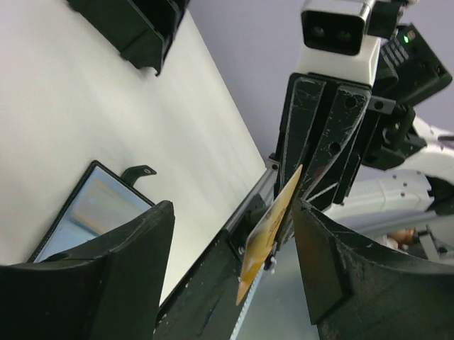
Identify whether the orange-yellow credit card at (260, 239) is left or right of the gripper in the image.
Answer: right
